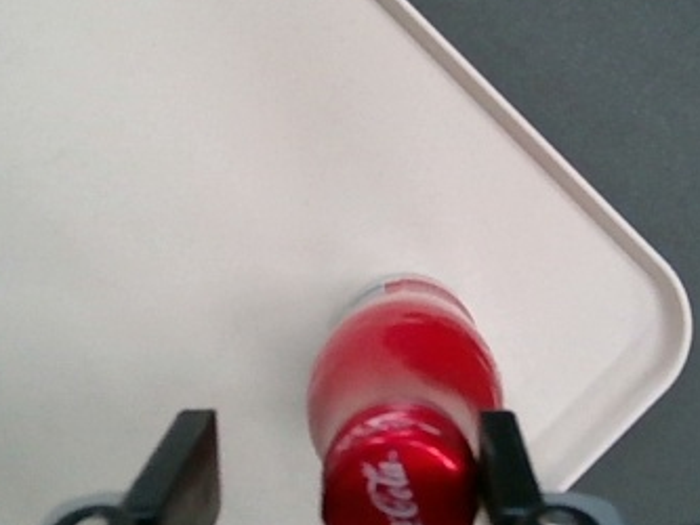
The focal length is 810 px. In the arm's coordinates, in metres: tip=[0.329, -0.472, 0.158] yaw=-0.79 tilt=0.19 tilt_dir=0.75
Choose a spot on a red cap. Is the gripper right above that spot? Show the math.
Red cap: at (400, 492)
Spot straight below the gripper: (335, 449)
Offset right in the image ≈ 0.012 m
Offset up in the image ≈ -0.002 m
Image right, in the arm's axes = (cos(yaw), sin(yaw)) = (cos(-0.79), sin(-0.79)) = (0.704, -0.710)
Image up, in the arm's axes = (-sin(yaw), cos(yaw)) = (0.710, 0.704)
Move = offset right × image right + offset up × image up = 0.012 × (0.704, -0.710) + (-0.002) × (0.710, 0.704) = (0.007, -0.010) m
Target = tip + move = (0.329, -0.472) + (0.007, -0.010) = (0.336, -0.482) m
Length of the move = √(0.007² + (-0.010)²) = 0.012 m
Lined up (within 0.02 m)? 0.012 < 0.02, so yes
